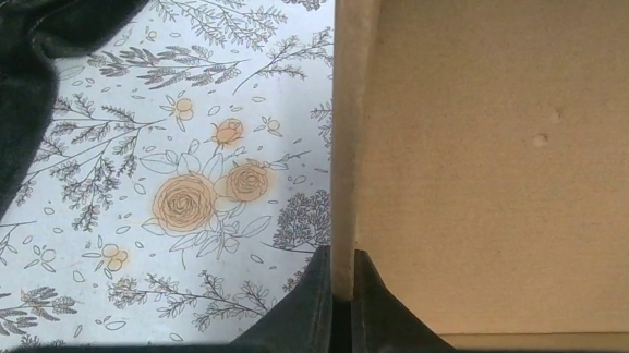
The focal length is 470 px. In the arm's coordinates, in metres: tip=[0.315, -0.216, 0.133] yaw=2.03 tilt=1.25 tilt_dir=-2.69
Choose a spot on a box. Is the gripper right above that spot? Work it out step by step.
Box: at (573, 150)
Spot straight below the gripper: (346, 318)
Error right in the image ≈ 0.087 m
Error up in the image ≈ 0.047 m
Image right, in the arm's axes = (cos(yaw), sin(yaw)) = (cos(2.03), sin(2.03)) = (-0.443, 0.896)
Image up, in the arm's axes = (-sin(yaw), cos(yaw)) = (-0.896, -0.443)
Move = error right × image right + error up × image up = 0.087 × (-0.443, 0.896) + 0.047 × (-0.896, -0.443) = (-0.081, 0.057) m
New position = tip + move = (0.315, -0.216) + (-0.081, 0.057) = (0.234, -0.159) m
Distance to move = √((-0.081)² + 0.057²) = 0.099 m
Lined up (within 0.02 m)? 0.099 ≥ 0.02, so no
